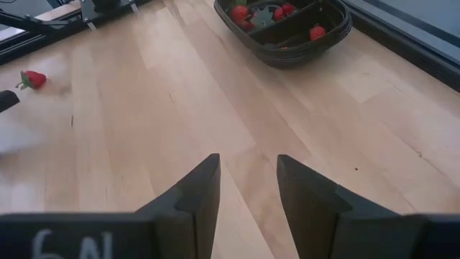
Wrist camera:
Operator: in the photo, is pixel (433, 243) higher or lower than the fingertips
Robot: In the photo, pixel (433, 243) appears lower than the fingertips.
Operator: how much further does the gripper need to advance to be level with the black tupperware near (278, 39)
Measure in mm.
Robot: Approximately 301 mm.
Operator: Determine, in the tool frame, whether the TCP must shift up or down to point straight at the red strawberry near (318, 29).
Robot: In the gripper's frame, pointing straight at the red strawberry near (318, 29) requires the gripper to move up.
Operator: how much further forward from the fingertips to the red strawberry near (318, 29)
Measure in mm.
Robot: 296 mm.
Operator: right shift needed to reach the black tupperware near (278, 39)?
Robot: yes
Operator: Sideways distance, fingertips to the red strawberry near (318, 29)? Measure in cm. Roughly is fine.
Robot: Around 13 cm to the right.
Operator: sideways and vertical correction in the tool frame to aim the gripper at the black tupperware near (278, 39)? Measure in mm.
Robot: It's 65 mm to the right and 59 mm up.
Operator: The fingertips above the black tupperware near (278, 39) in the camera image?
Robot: No.
